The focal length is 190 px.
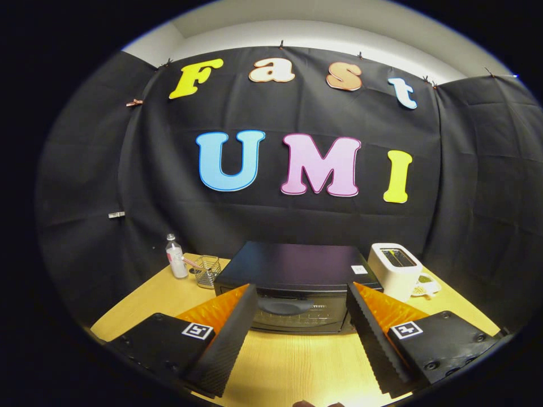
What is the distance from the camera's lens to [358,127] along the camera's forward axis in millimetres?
754

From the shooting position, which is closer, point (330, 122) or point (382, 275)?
point (382, 275)

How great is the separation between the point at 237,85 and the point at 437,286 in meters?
1.319

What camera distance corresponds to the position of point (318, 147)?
77.7 cm

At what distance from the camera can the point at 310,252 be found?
1.469 ft

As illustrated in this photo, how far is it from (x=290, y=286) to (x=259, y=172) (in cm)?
60.0

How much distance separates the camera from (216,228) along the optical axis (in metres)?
0.826

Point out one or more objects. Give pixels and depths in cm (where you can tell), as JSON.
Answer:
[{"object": "clear bottle", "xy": [176, 257]}, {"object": "small wire basket", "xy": [207, 270]}, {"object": "white slot toaster", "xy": [395, 268], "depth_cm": 37.8}, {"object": "black toaster oven", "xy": [296, 271], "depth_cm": 36.0}, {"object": "wooden table", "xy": [296, 367]}]

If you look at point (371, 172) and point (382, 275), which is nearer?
point (382, 275)

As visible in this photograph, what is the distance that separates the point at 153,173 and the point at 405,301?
119.0cm

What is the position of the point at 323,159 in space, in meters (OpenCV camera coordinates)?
(0.225, -0.227, 0.783)

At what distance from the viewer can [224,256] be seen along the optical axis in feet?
2.761

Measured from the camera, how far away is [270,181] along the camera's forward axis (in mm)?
806

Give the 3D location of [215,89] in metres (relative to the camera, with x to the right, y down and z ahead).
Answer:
(-0.312, -0.659, 0.734)

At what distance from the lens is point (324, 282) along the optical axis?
313 mm

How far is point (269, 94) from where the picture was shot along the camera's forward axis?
74.3cm

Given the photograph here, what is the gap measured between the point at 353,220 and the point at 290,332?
0.648 metres

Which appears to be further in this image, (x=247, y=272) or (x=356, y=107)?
(x=356, y=107)
